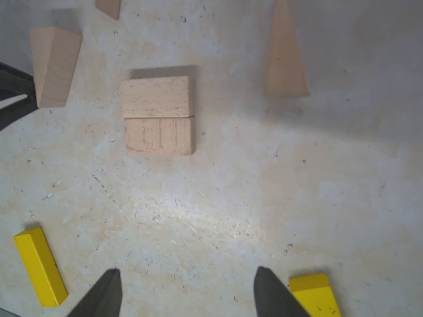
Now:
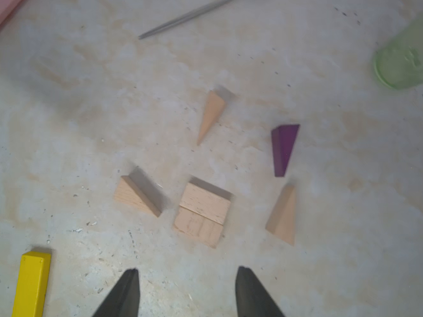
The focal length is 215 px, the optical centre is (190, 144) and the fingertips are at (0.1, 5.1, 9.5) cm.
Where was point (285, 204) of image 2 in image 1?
[274, 33]
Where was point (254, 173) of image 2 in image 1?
[216, 11]
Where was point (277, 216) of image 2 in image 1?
[268, 63]
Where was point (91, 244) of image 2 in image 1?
[67, 205]
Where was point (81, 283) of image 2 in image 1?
[78, 245]
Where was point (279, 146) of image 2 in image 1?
out of view
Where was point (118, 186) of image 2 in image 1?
[59, 129]
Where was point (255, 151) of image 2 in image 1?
out of view
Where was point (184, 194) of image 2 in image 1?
[123, 99]
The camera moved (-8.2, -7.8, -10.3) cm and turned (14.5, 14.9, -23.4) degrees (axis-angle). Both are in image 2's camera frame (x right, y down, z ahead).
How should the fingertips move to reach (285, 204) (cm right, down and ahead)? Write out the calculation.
Same point in image 1: (274, 33)
Lens distortion: small, but non-square pixels can throw off triangulation
Depth by eye ≈ 25.3 cm
Right of the camera ≈ 11.2 cm
Down from the camera ≈ 6.6 cm
From the fingertips = (right, down, depth) - fingertips = (11.2, 6.6, 25.3) - (0.1, 5.1, 9.5) = (11.1, 1.5, 15.8) cm
Is that point where the fingertips would close? no
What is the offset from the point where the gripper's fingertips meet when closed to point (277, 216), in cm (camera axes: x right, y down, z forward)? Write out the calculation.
Same point in image 1: (268, 63)
Lens distortion: small, but non-square pixels can throw off triangulation
Depth by eye ≈ 25.7 cm
Right of the camera ≈ 10.4 cm
Down from the camera ≈ 8.0 cm
From the fingertips = (right, down, depth) - fingertips = (10.4, 8.0, 25.7) - (0.1, 5.1, 9.5) = (10.3, 2.9, 16.2) cm
Is that point where the fingertips would close? no
